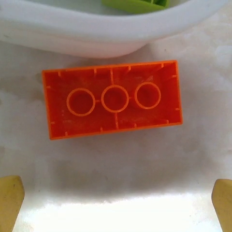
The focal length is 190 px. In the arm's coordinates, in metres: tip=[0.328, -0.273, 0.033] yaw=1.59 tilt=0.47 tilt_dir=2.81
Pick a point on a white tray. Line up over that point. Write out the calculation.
White tray: pixel (86, 39)
Spot straight below the gripper: (112, 174)
Gap right in the image ~ -0.016 m
Gap up in the image ~ 0.053 m
Image right, in the arm's axes = (cos(yaw), sin(yaw)) = (cos(1.59), sin(1.59)) = (-0.019, 1.000)
Image up, in the arm's axes = (-sin(yaw), cos(yaw)) = (-1.000, -0.019)
Move = gap right * image right + gap up * image up = -0.016 * (-0.019, 1.000) + 0.053 * (-1.000, -0.019) = (-0.053, -0.017) m
Goal = tip + move = (0.328, -0.273) + (-0.053, -0.017) = (0.275, -0.290) m
Distance to move = sqrt((-0.053)**2 + (-0.017)**2) = 0.056 m
Already lined up (within 0.02 m)? 0.056 >= 0.02, so no
